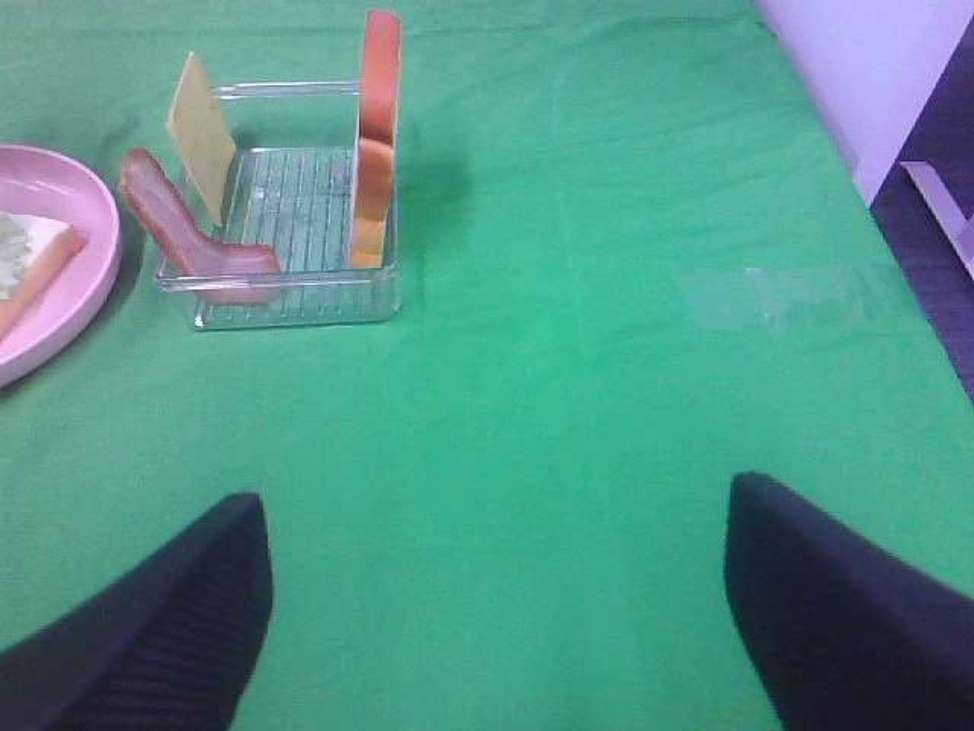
Tell me how far into the scene the bacon strip at (175,213) sits, measured from the camera.
[A] 223 millimeters
[B] 113 millimeters
[C] 442 millimeters
[D] 57 millimeters
C
Tell me how far into the scene the upright bread slice at (376,137) sits, measured from the camera.
[A] 411 millimeters
[B] 682 millimeters
A
How big is the sideways gap from the hand to the upright bread slice at (376,137), and which way?
[A] right by 53 millimeters
[B] left by 53 millimeters
B
what's the side-to-side gap from the fingers to the bacon strip at (175,213)
[A] left by 172 millimeters
[B] right by 172 millimeters
A
What's the vertical misalignment between the gripper heading and the upright bread slice at (376,137), seen in the wrist cam?
[A] down by 27 millimeters
[B] up by 27 millimeters
B
